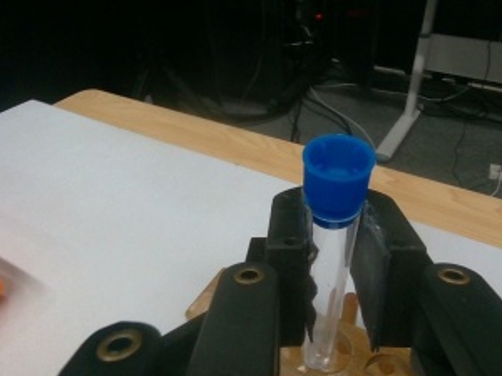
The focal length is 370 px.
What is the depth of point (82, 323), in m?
0.283
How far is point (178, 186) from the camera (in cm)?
40.6
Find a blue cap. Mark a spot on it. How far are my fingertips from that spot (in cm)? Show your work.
Where the fingertips would meet: at (322, 221), depth ≈ 11.2 cm
Blue cap: at (340, 156), depth ≈ 8.0 cm
Forward = object depth - fingertip depth = 8.0 - 11.2 = -3.2 cm
Right of the fingertips ≈ 0.1 cm
Down from the fingertips ≈ -1.6 cm
Distance = √(forward² + right² + down²) = √((-3.2)² + 0.1² + (-1.6)²) = 3.6 cm
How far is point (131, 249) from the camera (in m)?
0.338
